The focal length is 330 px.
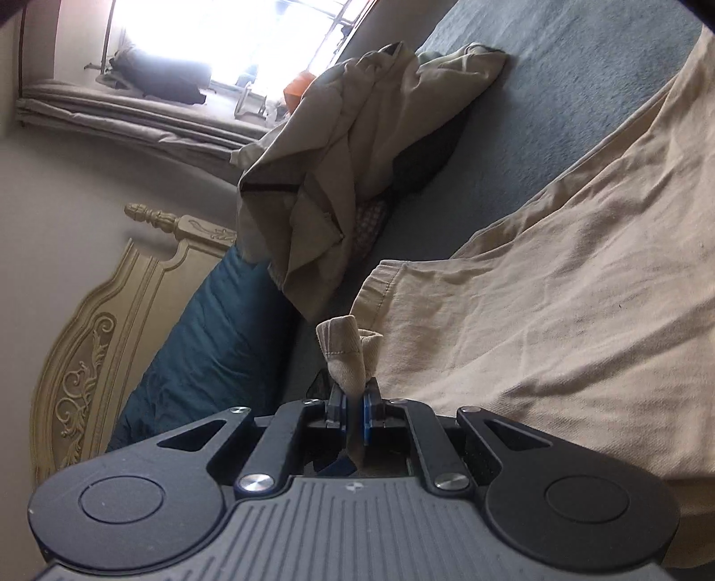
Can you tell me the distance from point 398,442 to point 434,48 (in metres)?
0.762

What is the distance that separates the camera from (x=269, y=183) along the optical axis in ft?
1.639

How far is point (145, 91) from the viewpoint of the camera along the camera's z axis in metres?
1.396

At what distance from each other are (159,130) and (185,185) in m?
0.346

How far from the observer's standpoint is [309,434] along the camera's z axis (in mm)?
88

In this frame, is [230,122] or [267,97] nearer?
[230,122]

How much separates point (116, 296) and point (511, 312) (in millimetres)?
1383

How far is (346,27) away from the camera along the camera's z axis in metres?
1.442

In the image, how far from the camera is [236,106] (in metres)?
1.823

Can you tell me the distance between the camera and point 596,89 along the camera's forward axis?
181 millimetres

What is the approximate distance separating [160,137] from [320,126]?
143.3cm

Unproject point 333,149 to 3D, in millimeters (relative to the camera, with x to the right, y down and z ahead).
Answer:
(-32, -235, 447)

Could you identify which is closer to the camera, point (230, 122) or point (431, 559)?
point (431, 559)

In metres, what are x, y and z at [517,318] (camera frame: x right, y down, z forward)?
(0.098, 0.005, 0.186)

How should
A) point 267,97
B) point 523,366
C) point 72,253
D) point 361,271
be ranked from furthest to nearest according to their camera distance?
point 267,97
point 72,253
point 361,271
point 523,366

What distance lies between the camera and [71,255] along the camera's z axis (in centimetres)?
108.6

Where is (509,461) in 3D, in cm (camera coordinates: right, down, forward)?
(3.3, 3.2, 6.1)

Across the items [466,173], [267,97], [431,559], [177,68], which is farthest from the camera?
[267,97]

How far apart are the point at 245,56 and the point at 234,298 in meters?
2.083

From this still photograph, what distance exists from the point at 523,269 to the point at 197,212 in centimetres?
164.5

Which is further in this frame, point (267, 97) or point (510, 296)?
point (267, 97)

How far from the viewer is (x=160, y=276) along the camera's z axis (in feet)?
4.021

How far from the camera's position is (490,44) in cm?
34.6
